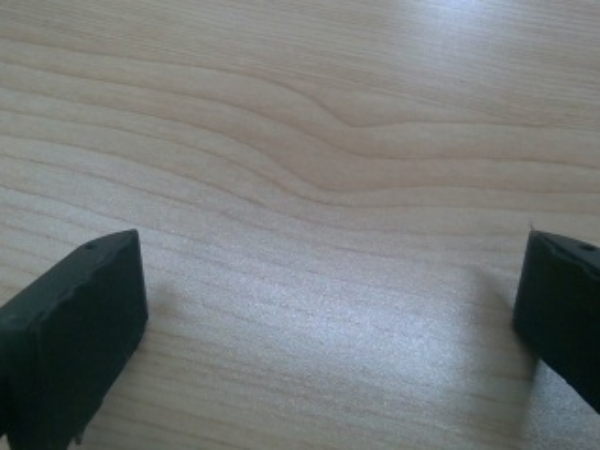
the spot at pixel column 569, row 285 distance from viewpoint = 3 inches.
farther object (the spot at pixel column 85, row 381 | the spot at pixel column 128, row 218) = The spot at pixel column 128, row 218.
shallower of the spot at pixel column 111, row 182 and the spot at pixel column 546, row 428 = The spot at pixel column 546, row 428.
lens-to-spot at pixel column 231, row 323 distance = 4 inches.
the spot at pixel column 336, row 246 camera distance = 4 inches.
